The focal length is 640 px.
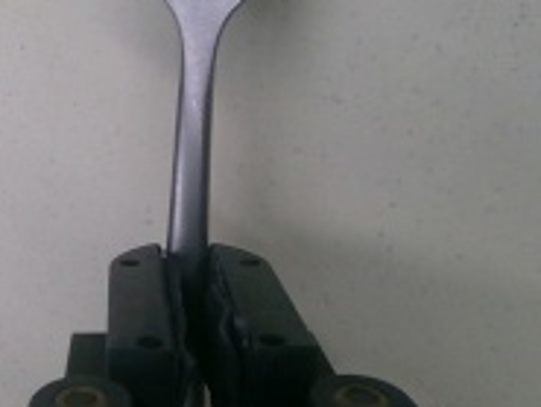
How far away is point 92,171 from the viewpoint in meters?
0.126

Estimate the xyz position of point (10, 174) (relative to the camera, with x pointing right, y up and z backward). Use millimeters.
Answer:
(-55, 7, -128)

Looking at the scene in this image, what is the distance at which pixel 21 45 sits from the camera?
0.127 meters

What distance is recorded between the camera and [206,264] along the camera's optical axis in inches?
3.83

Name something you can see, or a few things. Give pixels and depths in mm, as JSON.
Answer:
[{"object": "fork", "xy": [194, 86], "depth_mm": 92}]

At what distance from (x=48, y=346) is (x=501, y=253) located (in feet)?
0.288

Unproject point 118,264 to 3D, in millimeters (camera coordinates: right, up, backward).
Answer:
(-23, -9, -94)

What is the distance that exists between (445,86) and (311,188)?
0.027 meters

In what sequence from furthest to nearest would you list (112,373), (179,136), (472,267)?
(472,267) → (179,136) → (112,373)

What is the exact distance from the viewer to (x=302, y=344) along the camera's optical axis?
76 millimetres

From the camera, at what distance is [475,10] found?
11.5 cm

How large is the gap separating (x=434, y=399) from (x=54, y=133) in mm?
88

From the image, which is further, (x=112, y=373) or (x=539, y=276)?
(x=539, y=276)

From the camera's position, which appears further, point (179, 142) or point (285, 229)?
point (285, 229)

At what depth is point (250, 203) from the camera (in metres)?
0.119

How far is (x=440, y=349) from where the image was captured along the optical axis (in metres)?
0.117

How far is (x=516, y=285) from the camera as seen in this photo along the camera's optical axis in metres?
0.115

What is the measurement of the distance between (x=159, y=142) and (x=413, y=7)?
49 millimetres
